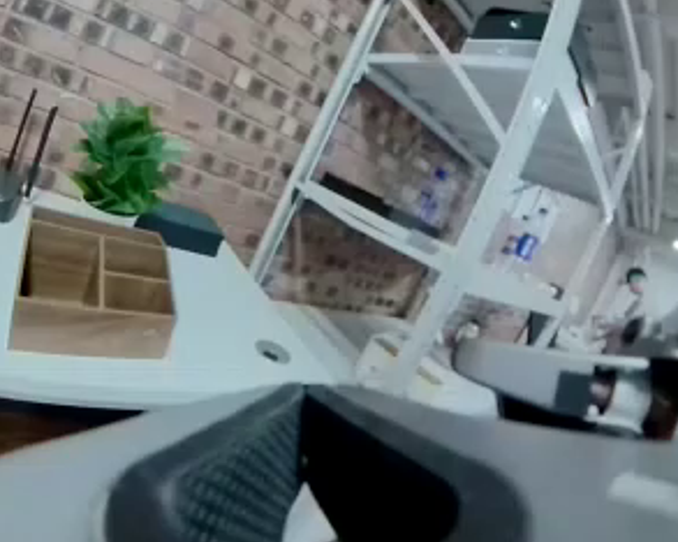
<question>How far off is the container seen at (91, 290) from whoever took this picture? Round it.</question>
<answer>about 0.38 m</answer>
